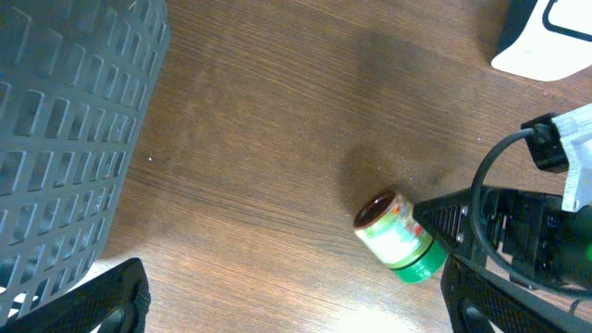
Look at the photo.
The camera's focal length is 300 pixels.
<question>How far into the scene is the surface at x=180, y=90, counting from the camera?
Options: 360 millimeters | 752 millimeters</question>
<answer>360 millimeters</answer>
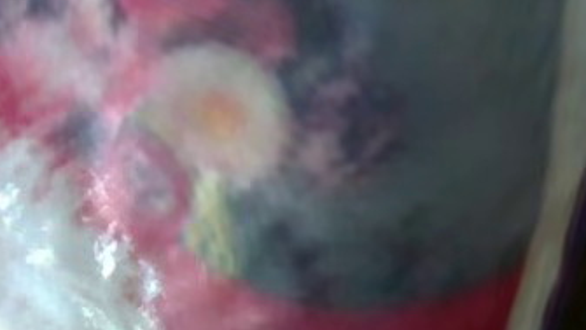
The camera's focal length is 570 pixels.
<question>How far into the scene is the surface at x=244, y=14, counting from the camera?
Options: 258 millimeters | 35 millimeters | 68 millimeters | 132 millimeters</question>
<answer>68 millimeters</answer>
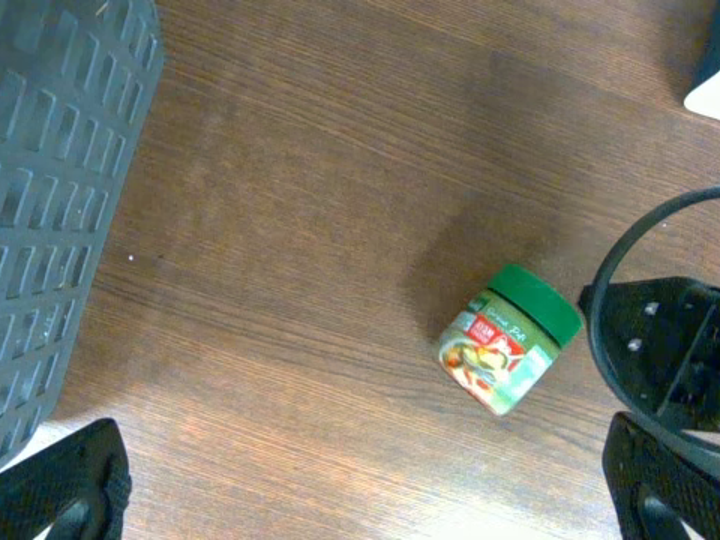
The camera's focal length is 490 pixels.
<question>How far into the scene is the surface at x=455, y=354, counting from the camera?
Options: 314 millimeters | 166 millimeters</question>
<answer>314 millimeters</answer>
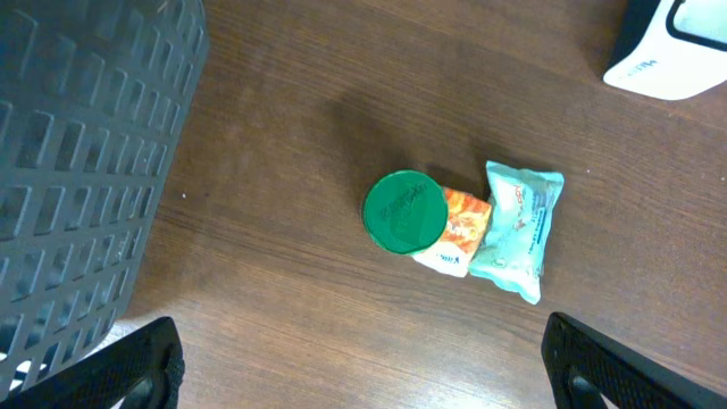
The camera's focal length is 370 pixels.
<question>How far into the scene is the surface at x=182, y=244, counting from the camera?
Options: 229 millimeters | 360 millimeters</question>
<answer>360 millimeters</answer>
